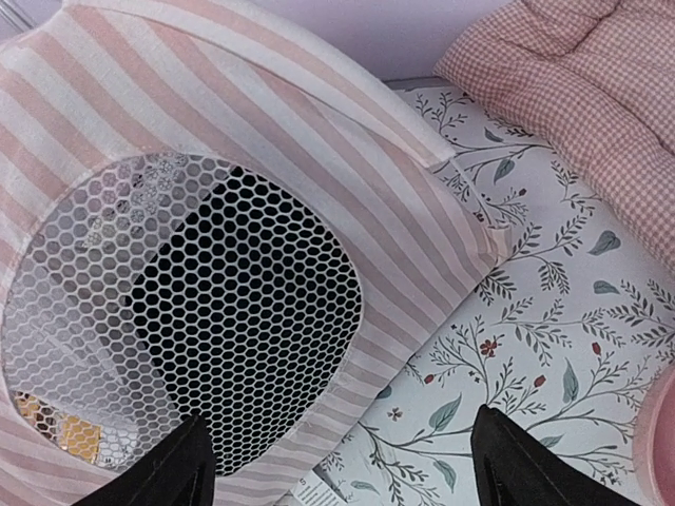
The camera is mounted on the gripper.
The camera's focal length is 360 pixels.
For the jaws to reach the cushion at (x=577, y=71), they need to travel 9.1 inches to the right, 5.2 inches up and 9.9 inches forward.
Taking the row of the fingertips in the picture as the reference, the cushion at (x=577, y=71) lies above it.
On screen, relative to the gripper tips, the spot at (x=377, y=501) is lower.
